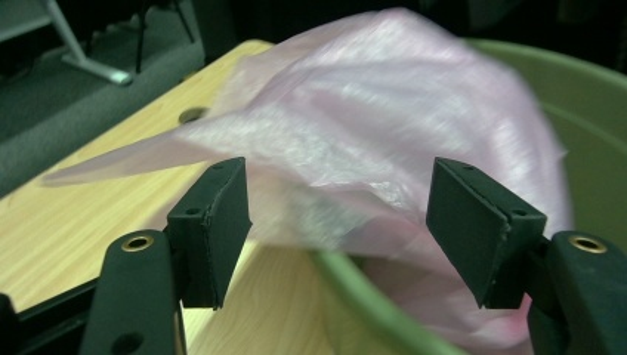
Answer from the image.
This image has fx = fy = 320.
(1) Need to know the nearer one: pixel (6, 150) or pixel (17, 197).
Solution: Checking pixel (6, 150) against pixel (17, 197), the one with less depth is pixel (17, 197).
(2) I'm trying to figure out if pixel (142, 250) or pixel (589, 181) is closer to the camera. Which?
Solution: Comparing how far pixel (142, 250) and pixel (589, 181) are from the camera, the nearer is pixel (142, 250).
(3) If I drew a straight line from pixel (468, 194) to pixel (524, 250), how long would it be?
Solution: Straight-line distance, pixel (468, 194) to pixel (524, 250): 1.8 cm.
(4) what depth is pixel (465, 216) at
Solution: Relative to the camera, pixel (465, 216) sits at a depth of 8.3 cm.
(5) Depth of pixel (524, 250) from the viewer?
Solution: Pixel (524, 250) is at a depth of 6.9 cm.
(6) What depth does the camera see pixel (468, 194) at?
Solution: From the viewpoint of this photo, pixel (468, 194) is 8.1 cm away.
